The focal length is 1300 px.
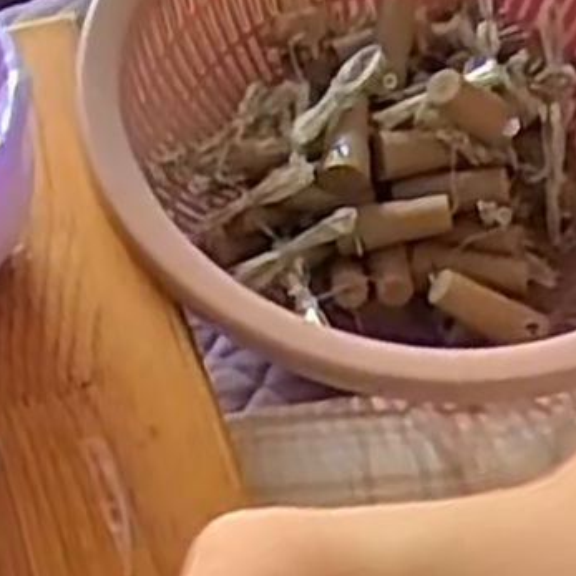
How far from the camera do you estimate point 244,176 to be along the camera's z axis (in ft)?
1.864

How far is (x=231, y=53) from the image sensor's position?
62.8cm

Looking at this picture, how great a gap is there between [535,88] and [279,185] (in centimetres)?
12.4

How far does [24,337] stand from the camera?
1.565 feet

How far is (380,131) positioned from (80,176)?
0.449 ft

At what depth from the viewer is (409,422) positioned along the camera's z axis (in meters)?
0.507

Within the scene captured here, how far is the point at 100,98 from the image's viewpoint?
1.757 feet

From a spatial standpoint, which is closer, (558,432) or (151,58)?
(558,432)

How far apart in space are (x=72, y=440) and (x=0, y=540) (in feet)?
0.140

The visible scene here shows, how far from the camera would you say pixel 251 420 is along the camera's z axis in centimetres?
52.1

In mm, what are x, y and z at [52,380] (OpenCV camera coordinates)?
(-86, 34, 468)

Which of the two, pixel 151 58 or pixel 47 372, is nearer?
pixel 47 372

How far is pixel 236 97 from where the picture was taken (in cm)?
63.4

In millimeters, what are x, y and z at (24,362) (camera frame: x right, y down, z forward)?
(-96, 27, 470)

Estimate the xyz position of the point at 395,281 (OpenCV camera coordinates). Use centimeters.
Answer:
(4.6, -0.3, 55.7)

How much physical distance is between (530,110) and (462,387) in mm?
161

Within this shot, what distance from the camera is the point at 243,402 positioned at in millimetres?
596

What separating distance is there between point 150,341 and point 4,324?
55 millimetres

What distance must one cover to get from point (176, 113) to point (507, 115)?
0.488 feet

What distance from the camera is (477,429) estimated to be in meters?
0.504
